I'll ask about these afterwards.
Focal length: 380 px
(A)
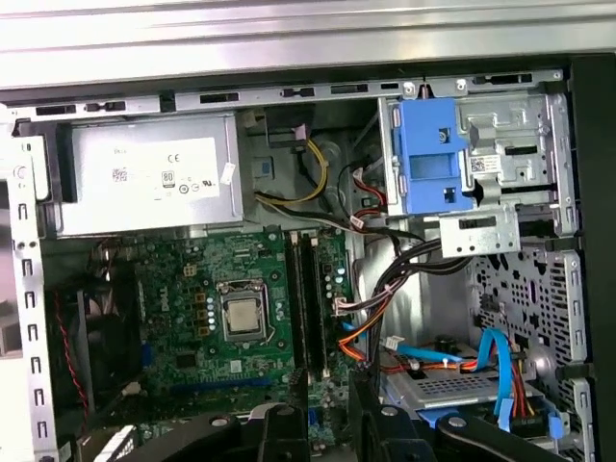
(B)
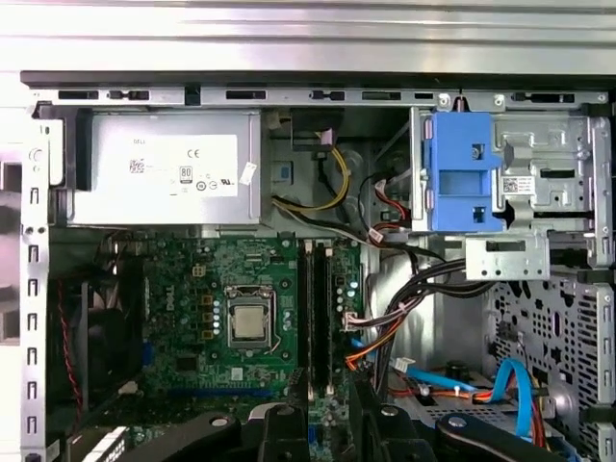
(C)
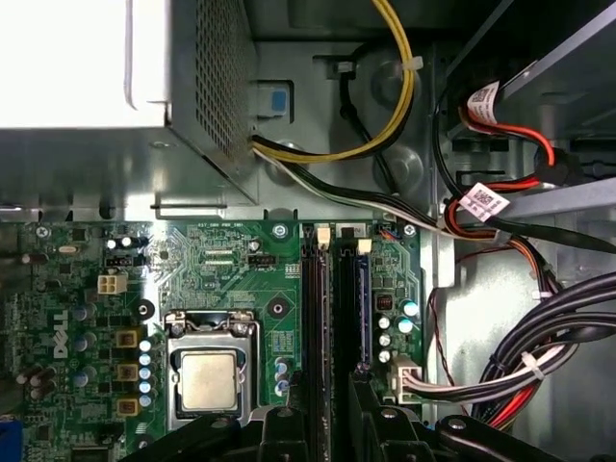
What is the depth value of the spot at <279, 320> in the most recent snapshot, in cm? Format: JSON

{"estimate_cm": 21.4}

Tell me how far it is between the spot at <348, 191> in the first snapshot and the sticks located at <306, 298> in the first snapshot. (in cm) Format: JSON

{"estimate_cm": 13.0}

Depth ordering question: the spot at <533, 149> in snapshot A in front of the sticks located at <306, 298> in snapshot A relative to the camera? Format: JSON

{"estimate": true}

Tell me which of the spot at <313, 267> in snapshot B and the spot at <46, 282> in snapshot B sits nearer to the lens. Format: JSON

{"estimate": "spot at <46, 282> in snapshot B"}

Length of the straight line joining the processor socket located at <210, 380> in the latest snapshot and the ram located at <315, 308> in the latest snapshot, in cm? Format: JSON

{"estimate_cm": 6.9}

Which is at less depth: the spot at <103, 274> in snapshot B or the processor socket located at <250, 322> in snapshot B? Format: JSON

{"estimate": "spot at <103, 274> in snapshot B"}

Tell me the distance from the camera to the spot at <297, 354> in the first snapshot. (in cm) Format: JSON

{"estimate_cm": 41.8}

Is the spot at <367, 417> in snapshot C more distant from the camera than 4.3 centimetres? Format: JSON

{"estimate": true}

